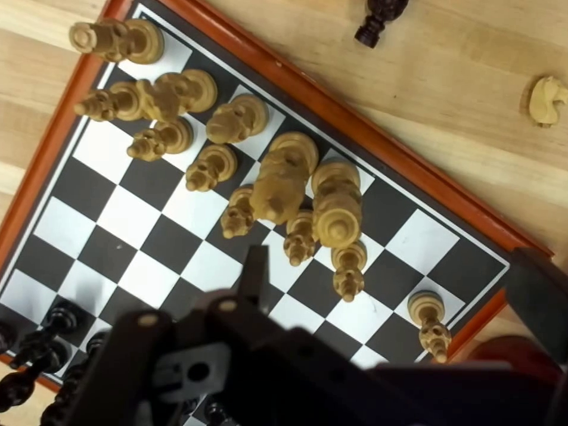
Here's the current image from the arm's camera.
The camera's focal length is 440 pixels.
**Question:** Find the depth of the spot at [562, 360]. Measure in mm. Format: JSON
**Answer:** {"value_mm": 124}

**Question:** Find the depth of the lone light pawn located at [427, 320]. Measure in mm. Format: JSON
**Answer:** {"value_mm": 317}

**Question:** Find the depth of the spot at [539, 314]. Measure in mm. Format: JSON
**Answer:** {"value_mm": 135}

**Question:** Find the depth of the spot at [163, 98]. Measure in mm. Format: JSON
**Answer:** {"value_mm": 275}

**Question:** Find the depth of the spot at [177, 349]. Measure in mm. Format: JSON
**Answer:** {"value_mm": 109}

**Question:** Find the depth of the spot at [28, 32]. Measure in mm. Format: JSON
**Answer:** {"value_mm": 337}

